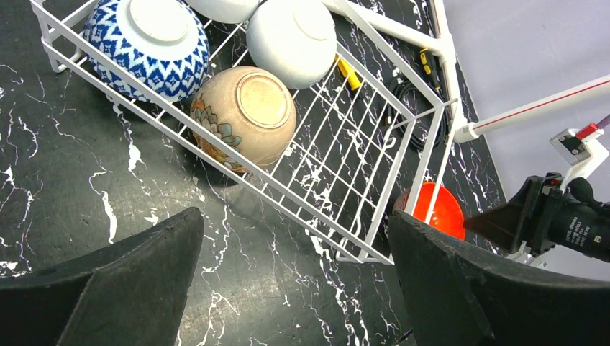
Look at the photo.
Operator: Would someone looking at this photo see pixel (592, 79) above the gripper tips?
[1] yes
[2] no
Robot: [1] yes
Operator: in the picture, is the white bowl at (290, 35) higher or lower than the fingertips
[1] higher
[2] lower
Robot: [1] higher
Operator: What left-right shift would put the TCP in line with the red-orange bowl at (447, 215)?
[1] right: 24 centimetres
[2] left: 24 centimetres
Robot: [1] right: 24 centimetres
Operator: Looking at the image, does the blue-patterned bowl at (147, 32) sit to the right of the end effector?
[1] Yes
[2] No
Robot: [2] No
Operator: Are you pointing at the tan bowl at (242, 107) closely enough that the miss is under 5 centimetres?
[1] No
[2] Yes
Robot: [1] No
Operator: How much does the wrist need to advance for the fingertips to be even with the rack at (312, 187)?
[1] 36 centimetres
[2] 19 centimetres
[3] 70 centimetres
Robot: [2] 19 centimetres
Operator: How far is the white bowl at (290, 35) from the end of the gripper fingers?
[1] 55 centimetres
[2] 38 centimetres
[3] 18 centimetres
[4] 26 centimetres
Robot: [4] 26 centimetres
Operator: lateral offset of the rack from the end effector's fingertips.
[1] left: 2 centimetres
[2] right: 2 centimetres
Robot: [2] right: 2 centimetres
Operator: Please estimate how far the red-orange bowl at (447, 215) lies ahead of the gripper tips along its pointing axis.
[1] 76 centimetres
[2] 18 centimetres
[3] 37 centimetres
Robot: [2] 18 centimetres
